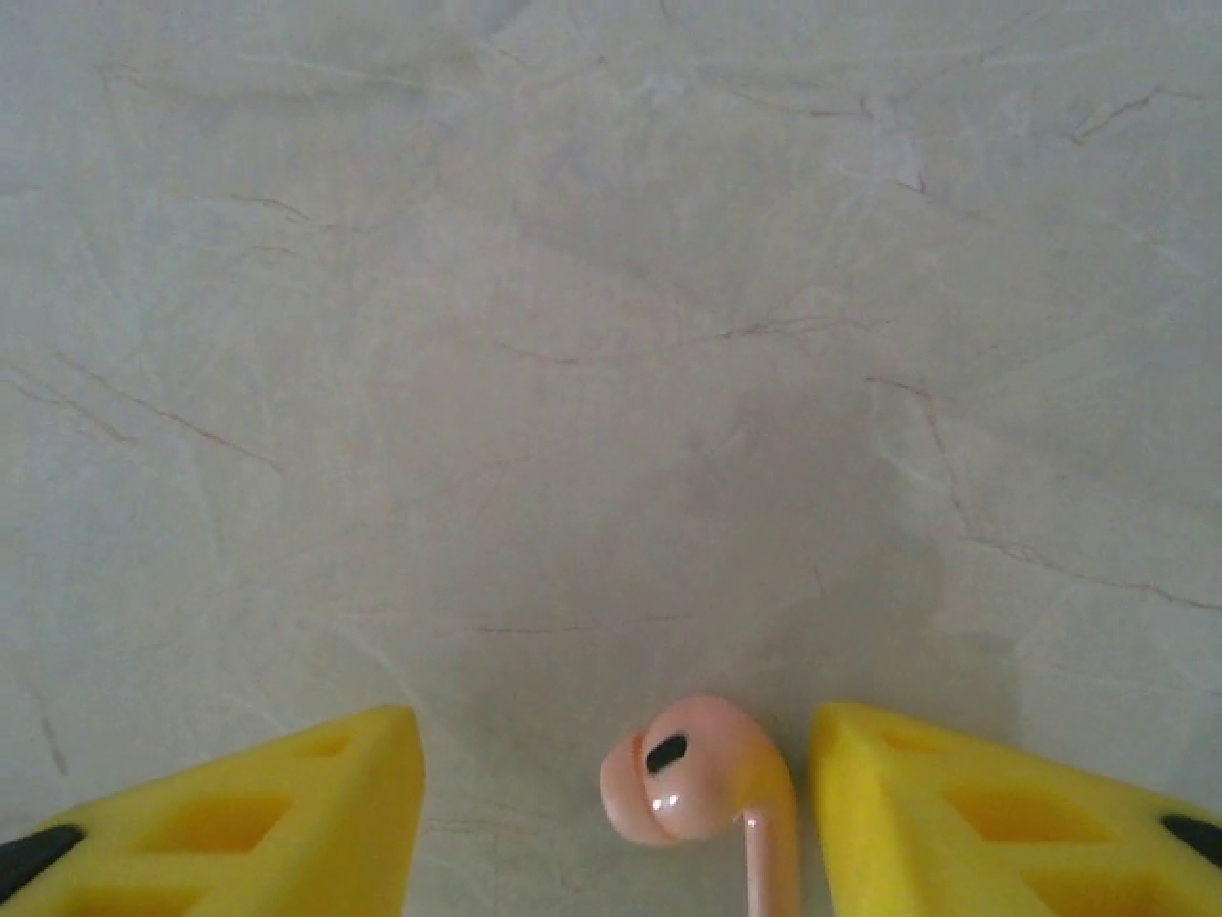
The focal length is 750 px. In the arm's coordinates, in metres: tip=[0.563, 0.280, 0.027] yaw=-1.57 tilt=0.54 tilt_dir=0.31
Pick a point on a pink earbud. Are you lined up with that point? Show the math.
Pink earbud: at (690, 774)
Spot straight below the gripper: (620, 732)
Error right in the image ≈ 0.010 m
Error up in the image ≈ -0.002 m
Image right, in the arm's axes = (cos(yaw), sin(yaw)) = (cos(-1.57), sin(-1.57)) = (0.001, -1.000)
Image up, in the arm's axes = (-sin(yaw), cos(yaw)) = (1.000, 0.001)
Move = error right × image right + error up × image up = 0.010 × (0.001, -1.000) + (-0.002) × (1.000, 0.001) = (-0.002, -0.010) m
New position = tip + move = (0.563, 0.280) + (-0.002, -0.010) = (0.561, 0.270) m
Distance to move = √((-0.002)² + (-0.010)²) = 0.010 m
Lined up (within 0.02 m)? 0.010 < 0.02, so yes
